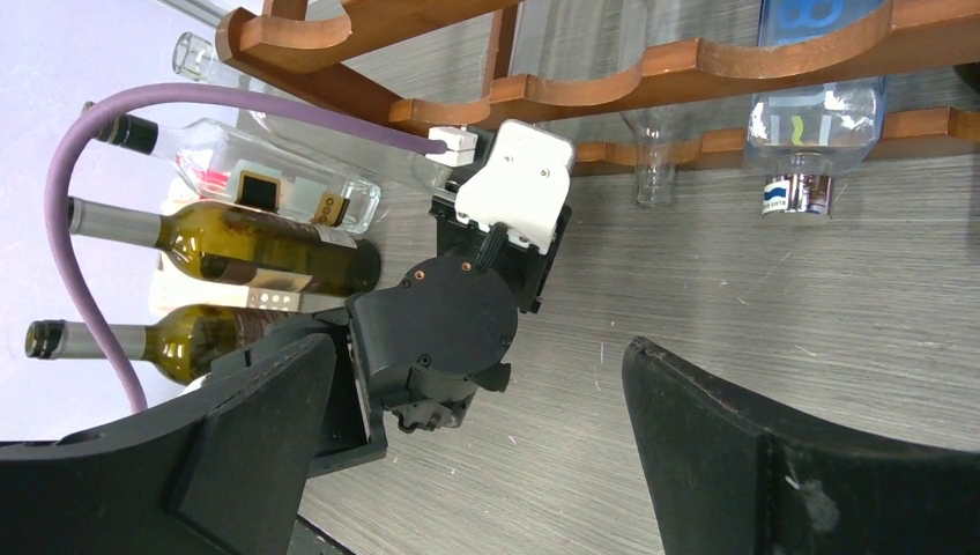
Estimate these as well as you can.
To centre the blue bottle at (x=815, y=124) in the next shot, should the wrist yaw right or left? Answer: Right.
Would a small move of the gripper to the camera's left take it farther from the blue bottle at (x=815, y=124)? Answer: Yes.
